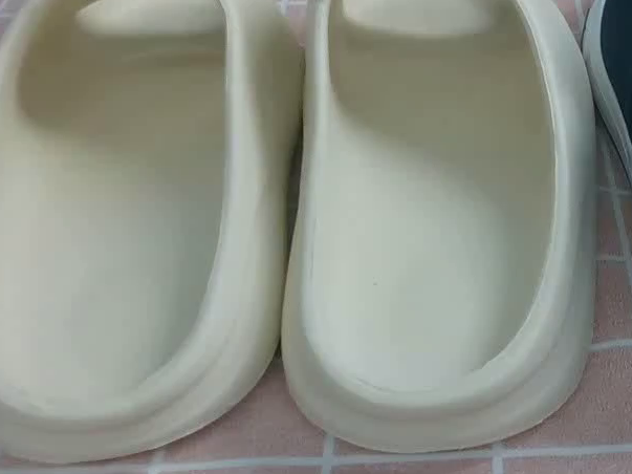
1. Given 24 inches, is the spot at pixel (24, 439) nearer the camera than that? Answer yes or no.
yes
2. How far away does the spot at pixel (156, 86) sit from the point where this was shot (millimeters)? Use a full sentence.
The spot at pixel (156, 86) appears at a camera distance of 405 millimeters.
